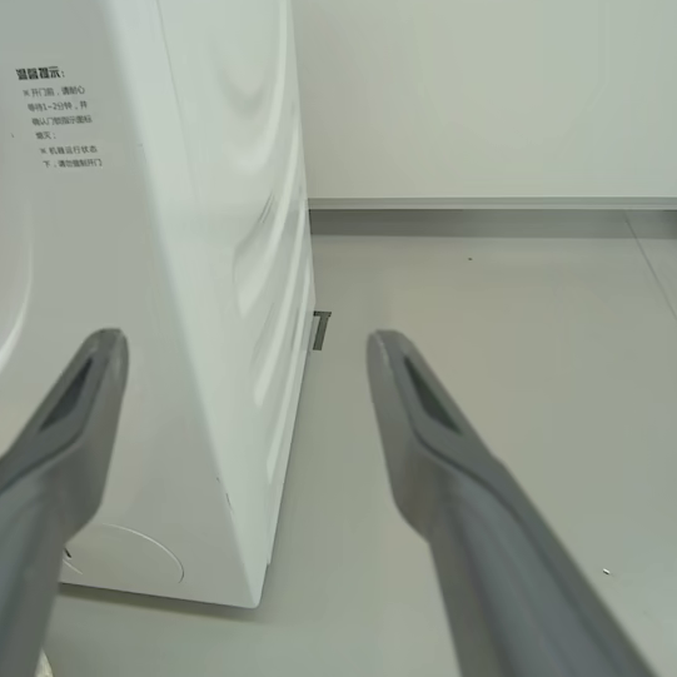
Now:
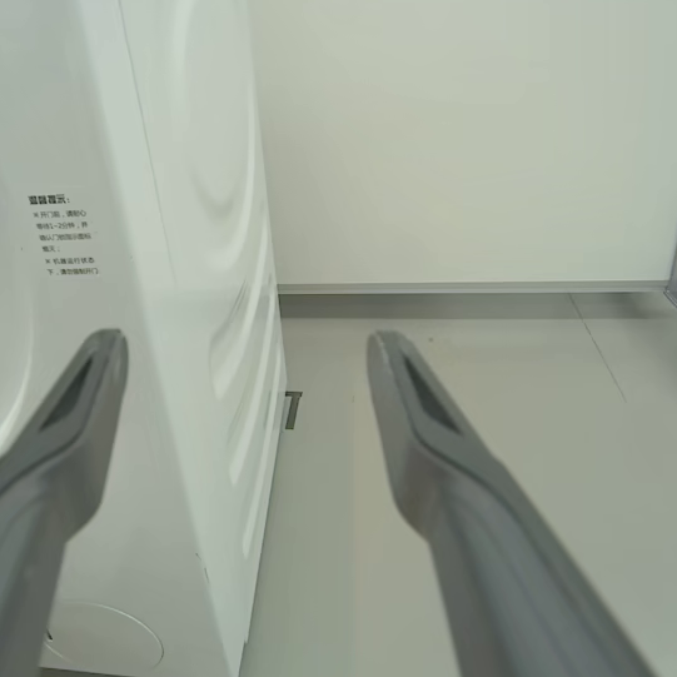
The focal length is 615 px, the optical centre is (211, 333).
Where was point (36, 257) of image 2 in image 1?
[30, 145]
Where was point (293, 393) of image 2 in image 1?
[321, 313]
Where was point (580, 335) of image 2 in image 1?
[633, 257]
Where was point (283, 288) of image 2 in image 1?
[315, 202]
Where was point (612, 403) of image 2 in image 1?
[665, 329]
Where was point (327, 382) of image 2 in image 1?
[357, 303]
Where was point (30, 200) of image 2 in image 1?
[19, 75]
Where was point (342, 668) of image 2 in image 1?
[365, 594]
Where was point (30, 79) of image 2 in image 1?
out of view
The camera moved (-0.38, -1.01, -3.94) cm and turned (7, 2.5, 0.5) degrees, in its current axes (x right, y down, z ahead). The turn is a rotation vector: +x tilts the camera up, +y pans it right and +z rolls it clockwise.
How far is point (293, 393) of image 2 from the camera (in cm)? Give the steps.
Same point in image 1: (321, 313)
Lens distortion: small
With the camera's turn undone = (321, 313) rotated by (-7, -2.5, -0.5) degrees = (294, 387)
Disparity in y = 387 − 393 = -6 px, too small to triangulate
Depth ≈ 93.9 cm
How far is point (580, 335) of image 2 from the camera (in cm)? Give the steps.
Same point in image 1: (633, 257)
Lens distortion: too large to triangulate
Depth ≈ 95.3 cm
